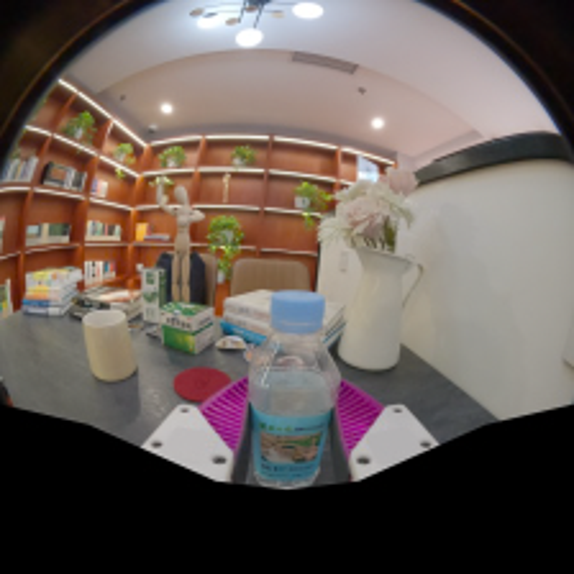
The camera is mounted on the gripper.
Input: What's the camera depth reading for the white vase at 377,295? Answer in centimeters.
Output: 34.9 cm
Input: Estimate the distance that separates the spot at pixel 157,239 and the white vase at 377,295. Answer in centimeters.
Output: 257.1 cm
Input: In three-dimensional space, how far apart are the spot at pixel 301,188 and the spot at pixel 413,198? Answer in centimeters.
Output: 186.1 cm
